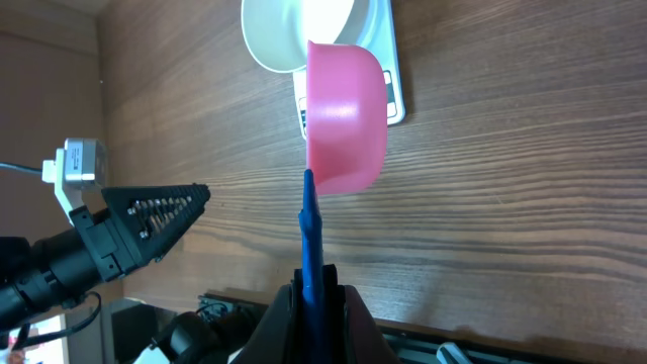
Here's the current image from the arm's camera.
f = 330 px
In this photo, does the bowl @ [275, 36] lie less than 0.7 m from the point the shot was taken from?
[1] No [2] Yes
2
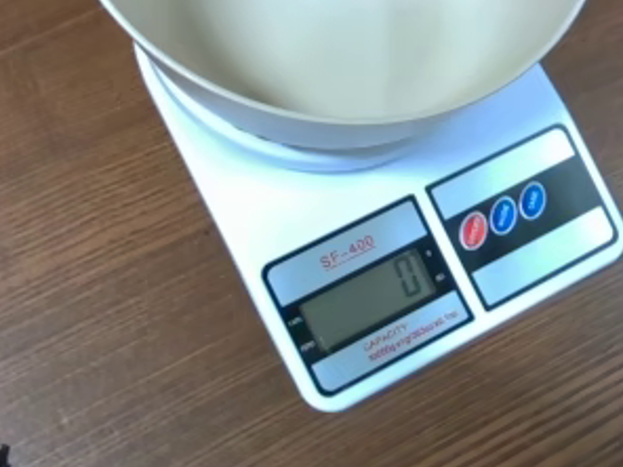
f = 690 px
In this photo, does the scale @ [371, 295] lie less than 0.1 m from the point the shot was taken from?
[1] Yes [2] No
2
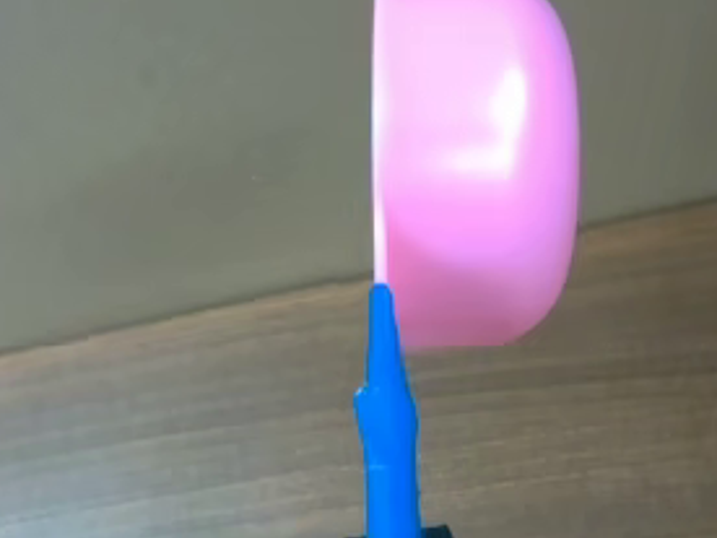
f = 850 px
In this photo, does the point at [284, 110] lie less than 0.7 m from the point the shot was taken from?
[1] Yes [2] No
1
